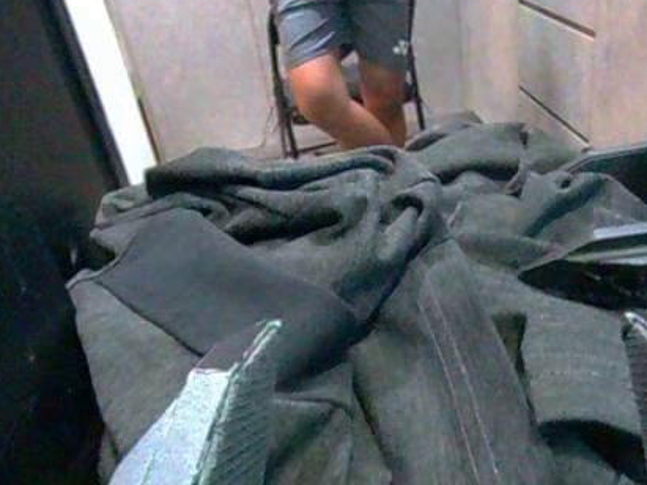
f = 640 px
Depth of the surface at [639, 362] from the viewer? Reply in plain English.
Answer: The surface at [639, 362] is at a depth of 0.101 metres.
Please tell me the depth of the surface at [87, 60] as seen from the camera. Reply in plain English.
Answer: From the lens, the surface at [87, 60] is about 0.958 metres away.
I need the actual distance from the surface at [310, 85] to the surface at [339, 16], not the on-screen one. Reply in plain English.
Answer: Measured in 3D, the distance from the surface at [310, 85] to the surface at [339, 16] is 0.137 metres.
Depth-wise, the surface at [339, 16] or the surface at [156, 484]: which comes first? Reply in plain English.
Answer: When the surface at [339, 16] and the surface at [156, 484] are compared by distance to the camera, the closer is the surface at [156, 484].
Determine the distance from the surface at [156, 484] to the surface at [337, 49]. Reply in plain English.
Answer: The direct distance between the surface at [156, 484] and the surface at [337, 49] works out to 1.170 metres.
